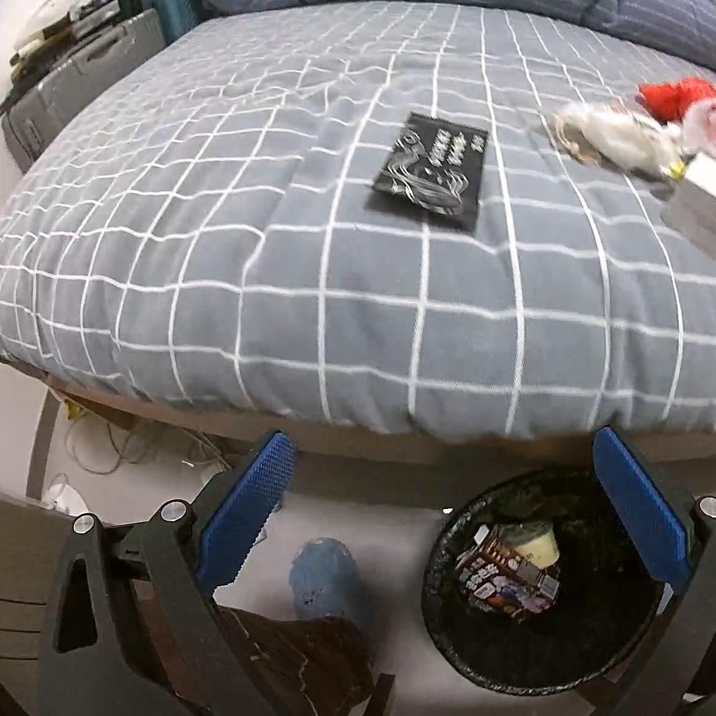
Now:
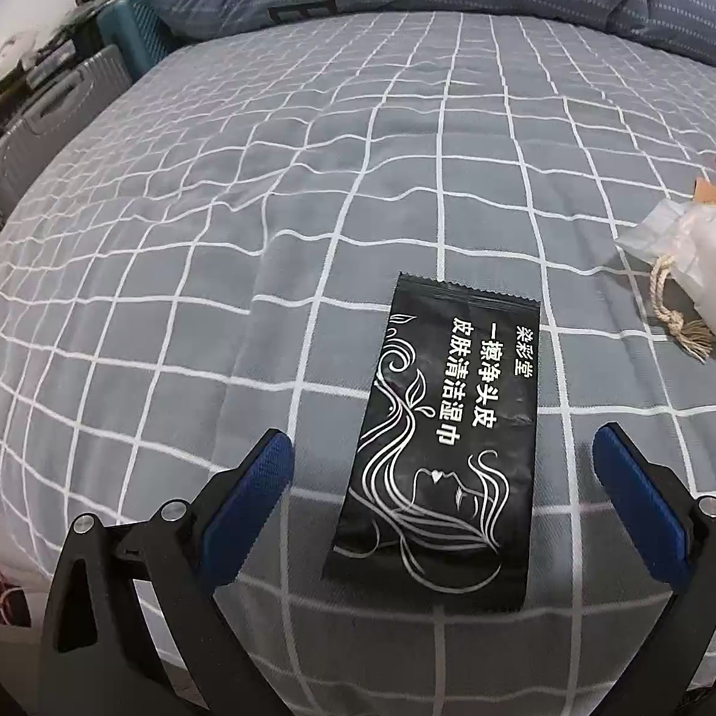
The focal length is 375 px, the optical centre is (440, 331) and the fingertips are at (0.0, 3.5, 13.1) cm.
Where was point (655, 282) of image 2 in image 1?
[558, 125]
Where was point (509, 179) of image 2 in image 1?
[478, 90]
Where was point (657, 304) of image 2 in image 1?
[562, 139]
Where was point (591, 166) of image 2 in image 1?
[533, 89]
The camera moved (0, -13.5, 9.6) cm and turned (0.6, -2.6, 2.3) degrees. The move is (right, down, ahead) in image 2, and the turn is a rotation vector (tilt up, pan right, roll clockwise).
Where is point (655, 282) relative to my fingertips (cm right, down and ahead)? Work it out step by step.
Same point in image 1: (558, 125)
Lens distortion: too large to triangulate
Estimated depth ≈ 14.4 cm
Right of the camera ≈ 9.4 cm
Down from the camera ≈ -2.1 cm
From the fingertips = (right, down, depth) - fingertips = (9.4, -2.1, 14.4) - (0.0, 3.5, 13.1) = (9.4, -5.6, 1.3) cm
Between the fingers? no
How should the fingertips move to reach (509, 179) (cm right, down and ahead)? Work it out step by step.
Same point in image 1: (478, 90)
Lens distortion: too large to triangulate
Estimated depth ≈ 19.8 cm
Right of the camera ≈ 3.9 cm
Down from the camera ≈ -8.6 cm
From the fingertips = (right, down, depth) - fingertips = (3.9, -8.6, 19.8) - (0.0, 3.5, 13.1) = (3.9, -12.1, 6.7) cm
Between the fingers? no
